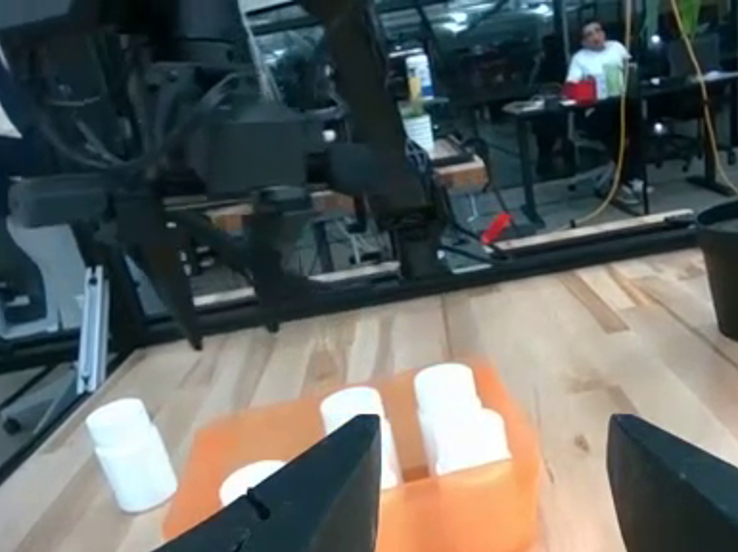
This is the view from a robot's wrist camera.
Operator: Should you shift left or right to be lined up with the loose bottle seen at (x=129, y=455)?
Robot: left
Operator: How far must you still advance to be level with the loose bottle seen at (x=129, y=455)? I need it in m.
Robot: 0.270 m
